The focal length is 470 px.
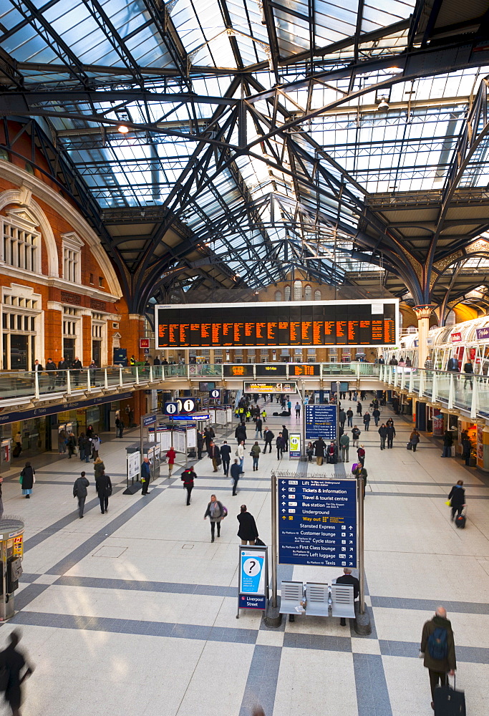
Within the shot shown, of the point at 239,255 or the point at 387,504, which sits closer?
the point at 387,504

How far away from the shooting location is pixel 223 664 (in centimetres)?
686

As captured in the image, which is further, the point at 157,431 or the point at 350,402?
the point at 350,402

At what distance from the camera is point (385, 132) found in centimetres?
2117

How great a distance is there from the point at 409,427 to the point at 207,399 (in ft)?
46.2

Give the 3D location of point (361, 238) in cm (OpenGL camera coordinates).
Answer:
(785, 801, -3161)

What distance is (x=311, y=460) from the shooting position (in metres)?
20.5

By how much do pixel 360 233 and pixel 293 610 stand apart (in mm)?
27580

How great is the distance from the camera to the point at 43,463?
21.1m

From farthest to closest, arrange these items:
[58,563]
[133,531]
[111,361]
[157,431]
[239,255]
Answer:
[239,255]
[111,361]
[157,431]
[133,531]
[58,563]

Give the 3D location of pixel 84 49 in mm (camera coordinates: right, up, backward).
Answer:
(-5844, 11308, -17312)

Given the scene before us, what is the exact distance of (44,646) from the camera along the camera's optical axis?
7359 mm

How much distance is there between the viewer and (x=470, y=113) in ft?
60.1

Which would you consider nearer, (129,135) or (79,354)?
(129,135)

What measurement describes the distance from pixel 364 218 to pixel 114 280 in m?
16.4

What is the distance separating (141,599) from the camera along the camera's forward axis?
876 cm

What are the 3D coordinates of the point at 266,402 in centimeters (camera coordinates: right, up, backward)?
(230, -457, -4906)

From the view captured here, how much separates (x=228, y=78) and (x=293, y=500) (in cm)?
1949

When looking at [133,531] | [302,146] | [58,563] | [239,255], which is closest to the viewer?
[58,563]

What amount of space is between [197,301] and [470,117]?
626 inches

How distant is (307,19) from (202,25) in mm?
4624

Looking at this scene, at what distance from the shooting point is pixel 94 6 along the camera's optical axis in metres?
15.4

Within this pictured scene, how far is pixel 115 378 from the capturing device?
2277 cm
